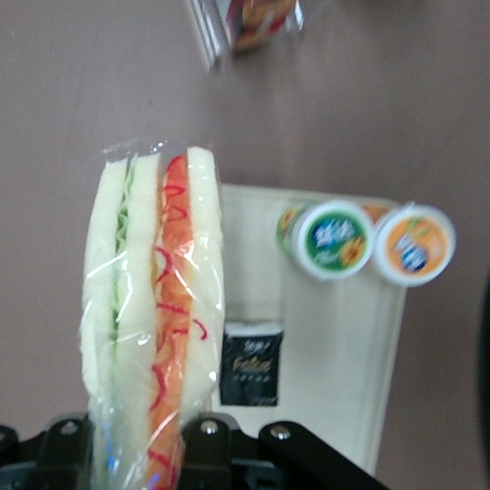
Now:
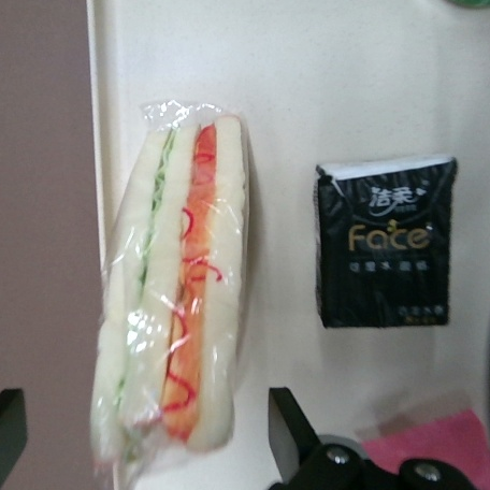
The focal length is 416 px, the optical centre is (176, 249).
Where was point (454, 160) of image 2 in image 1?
[281, 332]
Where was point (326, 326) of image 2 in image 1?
[222, 404]
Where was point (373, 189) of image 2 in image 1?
[246, 342]
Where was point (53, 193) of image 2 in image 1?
[73, 318]
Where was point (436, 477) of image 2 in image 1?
on the gripper
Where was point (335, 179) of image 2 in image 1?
[229, 336]
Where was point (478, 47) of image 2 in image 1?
[298, 274]
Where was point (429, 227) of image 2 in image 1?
[270, 361]
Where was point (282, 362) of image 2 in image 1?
hidden
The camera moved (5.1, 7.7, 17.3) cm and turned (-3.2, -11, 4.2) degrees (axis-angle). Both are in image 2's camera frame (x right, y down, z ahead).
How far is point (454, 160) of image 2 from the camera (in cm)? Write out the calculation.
Match in image 1: (281, 332)
Lens distortion: small
Without the rotation = (281, 332) rotated by (3.2, 11, -4.2) degrees = (375, 302)
Parallax in y = 302 - 160 = 142 px
Pixels from centre = 302 - 249 = 53 px
Depth = (focal length × move down - pixels from centre × move ahead) / parallax = (416 × 7.7 - 53 × 17.3) / 142 = (3203.2 - 916.9) / 142 = 2286.3 / 142 = 16.1 cm
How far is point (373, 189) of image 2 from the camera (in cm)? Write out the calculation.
Match in image 1: (246, 342)
Lens distortion: small
Without the rotation = (246, 342) rotated by (3.2, 11, -4.2) degrees = (337, 314)
Parallax in y = 314 - 189 = 125 px
Pixels from centre = 314 - 249 = 65 px
Depth = (focal length × move down - pixels from centre × move ahead) / parallax = (416 × 7.7 - 65 × 17.3) / 125 = (3203.2 - 1124.5) / 125 = 2078.7 / 125 = 16.6 cm
